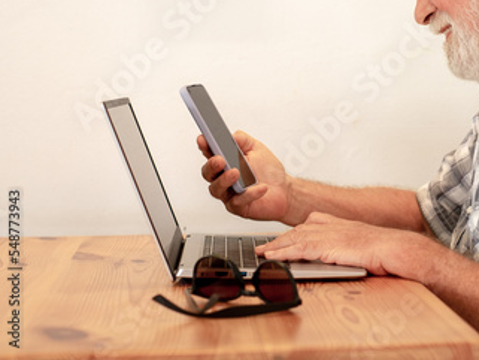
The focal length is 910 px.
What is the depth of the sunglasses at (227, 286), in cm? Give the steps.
Opposite edges: (153, 295), (301, 304)
Physical size ≈ 16.1 cm
Size in the image = √((301 - 153)² + (304 - 295)²) = 148 px
Distance from the camera = focal length · physical size / size in the image = 910 · 16.1 / 148 = 99.0 cm
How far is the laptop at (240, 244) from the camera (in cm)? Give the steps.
Opposite edges: (102, 101), (348, 279)
Physical size ≈ 41.3 cm
Size in the image = √((348 - 102)² + (279 - 101)²) = 304 px
Distance from the camera = focal length · physical size / size in the image = 910 · 41.3 / 304 = 123.6 cm
